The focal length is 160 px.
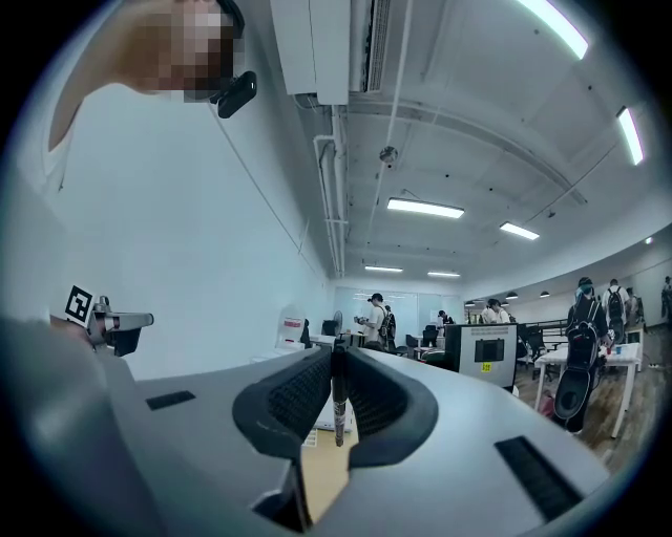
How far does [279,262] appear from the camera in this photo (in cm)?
178.0

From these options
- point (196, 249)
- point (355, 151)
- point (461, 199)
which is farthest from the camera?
point (461, 199)

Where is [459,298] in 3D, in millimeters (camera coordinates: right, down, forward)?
(4382, 1006, 4943)

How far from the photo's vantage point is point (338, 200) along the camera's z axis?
2.137m

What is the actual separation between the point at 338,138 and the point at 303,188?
1.103 m

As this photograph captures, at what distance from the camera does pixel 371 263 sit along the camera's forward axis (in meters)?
5.695

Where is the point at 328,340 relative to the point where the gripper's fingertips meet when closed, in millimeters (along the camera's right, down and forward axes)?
(-214, 1366, 2973)

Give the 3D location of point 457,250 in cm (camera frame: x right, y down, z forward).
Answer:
(406.7, -71.3, 471.3)

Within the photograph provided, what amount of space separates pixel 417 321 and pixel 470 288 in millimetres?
2237

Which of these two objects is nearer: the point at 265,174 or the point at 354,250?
the point at 265,174

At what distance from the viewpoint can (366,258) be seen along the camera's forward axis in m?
5.683

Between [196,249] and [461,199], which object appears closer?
[196,249]

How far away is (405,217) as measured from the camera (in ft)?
12.158

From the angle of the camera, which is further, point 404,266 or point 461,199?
point 404,266

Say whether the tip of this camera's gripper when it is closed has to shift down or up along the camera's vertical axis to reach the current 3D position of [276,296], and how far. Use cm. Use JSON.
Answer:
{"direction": "down", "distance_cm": 24.3}

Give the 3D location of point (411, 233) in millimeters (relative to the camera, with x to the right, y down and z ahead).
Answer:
(2093, -1090, 4321)

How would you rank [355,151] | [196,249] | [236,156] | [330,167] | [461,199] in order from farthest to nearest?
[461,199] > [355,151] > [330,167] > [236,156] > [196,249]

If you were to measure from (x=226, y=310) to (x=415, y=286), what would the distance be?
18.140 feet

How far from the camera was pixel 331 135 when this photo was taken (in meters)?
1.293

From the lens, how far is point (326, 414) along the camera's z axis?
0.484m

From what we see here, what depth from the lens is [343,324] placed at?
214.77 inches

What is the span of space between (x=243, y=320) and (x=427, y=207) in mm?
2642

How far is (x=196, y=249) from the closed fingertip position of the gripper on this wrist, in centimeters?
95.4

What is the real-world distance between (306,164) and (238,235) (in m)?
1.717

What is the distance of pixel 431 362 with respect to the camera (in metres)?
1.111

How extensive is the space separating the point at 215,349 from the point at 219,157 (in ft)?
3.932

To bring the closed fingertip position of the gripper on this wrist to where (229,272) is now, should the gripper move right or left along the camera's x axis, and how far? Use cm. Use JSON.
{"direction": "left", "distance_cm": 74.3}
